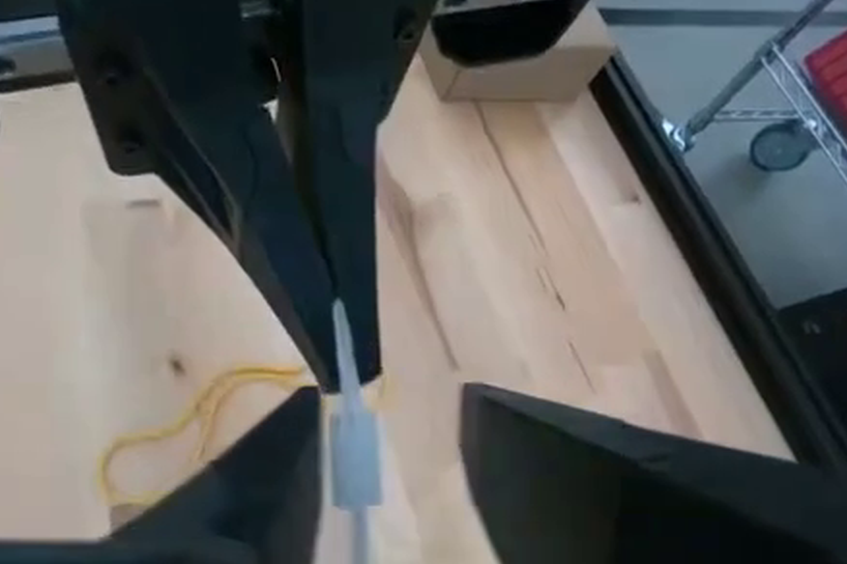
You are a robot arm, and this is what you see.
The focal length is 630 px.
- Is the small brown cardboard box seen at (546,78) sitting left or right of the fingertips?
= right
- Tell me the along-axis distance from the gripper's tips to the small brown cardboard box seen at (546,78). Answer in inches. Just the number.
= 13.7
- how much up/down does the arm need to go, in the gripper's own frame, to face the small brown cardboard box seen at (546,78) straight on
Answer in inches.
= 1.9 up
